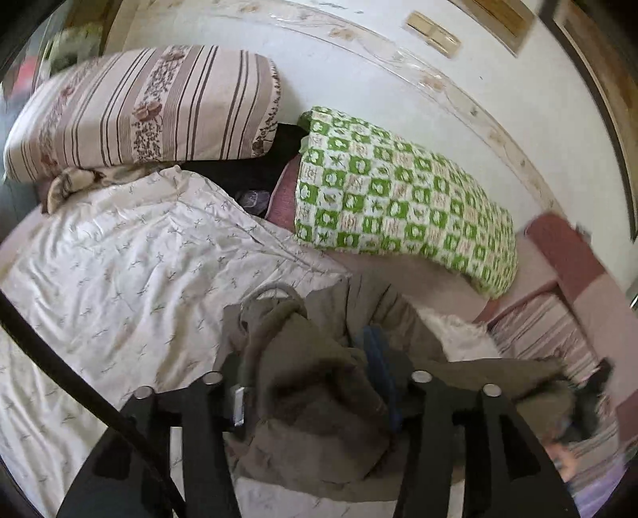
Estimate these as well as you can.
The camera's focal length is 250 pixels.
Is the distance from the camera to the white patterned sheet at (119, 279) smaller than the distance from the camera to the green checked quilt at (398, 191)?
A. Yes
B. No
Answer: A.
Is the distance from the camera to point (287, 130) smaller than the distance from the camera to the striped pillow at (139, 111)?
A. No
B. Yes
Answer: A.
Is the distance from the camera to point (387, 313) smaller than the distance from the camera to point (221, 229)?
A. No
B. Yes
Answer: B.
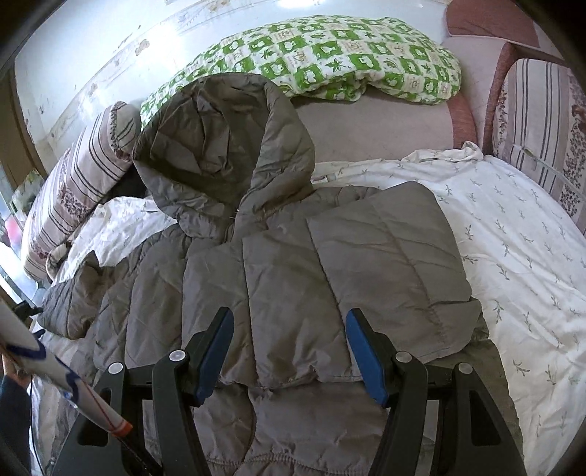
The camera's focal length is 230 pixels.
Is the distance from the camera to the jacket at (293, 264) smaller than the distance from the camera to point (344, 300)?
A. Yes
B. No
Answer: B.
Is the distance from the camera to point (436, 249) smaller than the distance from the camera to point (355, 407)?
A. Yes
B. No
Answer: B.
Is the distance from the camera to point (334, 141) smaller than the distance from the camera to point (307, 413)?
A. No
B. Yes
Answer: A.
